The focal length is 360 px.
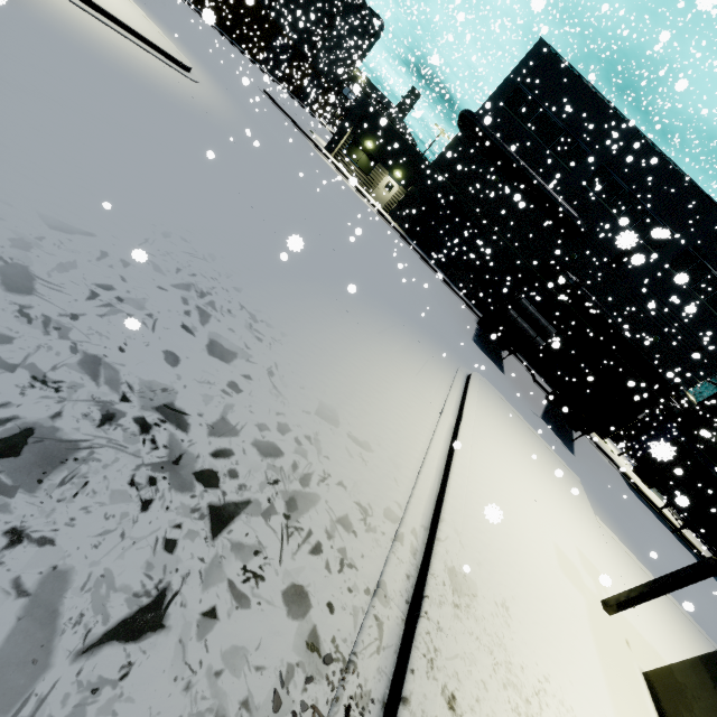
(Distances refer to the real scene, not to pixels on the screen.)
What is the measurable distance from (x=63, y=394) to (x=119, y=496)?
3.04ft

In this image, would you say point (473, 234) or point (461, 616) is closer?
point (461, 616)

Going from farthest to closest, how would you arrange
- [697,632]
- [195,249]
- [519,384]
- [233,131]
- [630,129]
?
[630,129]
[519,384]
[233,131]
[697,632]
[195,249]

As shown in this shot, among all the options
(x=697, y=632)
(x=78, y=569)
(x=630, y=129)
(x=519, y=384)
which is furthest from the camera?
(x=630, y=129)

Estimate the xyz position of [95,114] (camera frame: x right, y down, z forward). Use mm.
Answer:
(-4597, -4264, 6273)

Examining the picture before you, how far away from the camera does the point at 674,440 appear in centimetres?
2266

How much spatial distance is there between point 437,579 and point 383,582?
637 millimetres

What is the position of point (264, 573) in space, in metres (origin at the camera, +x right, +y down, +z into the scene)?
(-0.76, 1.75, 2.92)

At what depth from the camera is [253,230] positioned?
7.77 metres

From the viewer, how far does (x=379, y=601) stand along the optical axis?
3428 mm

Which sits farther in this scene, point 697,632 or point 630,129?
point 630,129

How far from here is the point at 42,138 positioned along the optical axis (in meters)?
4.77

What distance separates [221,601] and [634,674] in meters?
6.92

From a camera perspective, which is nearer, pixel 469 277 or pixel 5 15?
pixel 5 15

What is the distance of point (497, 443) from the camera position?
8.77 m

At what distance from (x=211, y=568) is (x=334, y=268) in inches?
332

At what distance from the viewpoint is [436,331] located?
13852 mm

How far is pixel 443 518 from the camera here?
15.6ft

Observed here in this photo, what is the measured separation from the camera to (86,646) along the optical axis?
1.97m

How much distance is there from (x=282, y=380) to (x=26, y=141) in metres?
4.35

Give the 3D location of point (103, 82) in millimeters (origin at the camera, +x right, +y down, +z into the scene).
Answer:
(-5343, -5789, 7516)

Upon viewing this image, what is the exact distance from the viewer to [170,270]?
4.77m

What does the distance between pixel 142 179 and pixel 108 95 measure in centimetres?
308
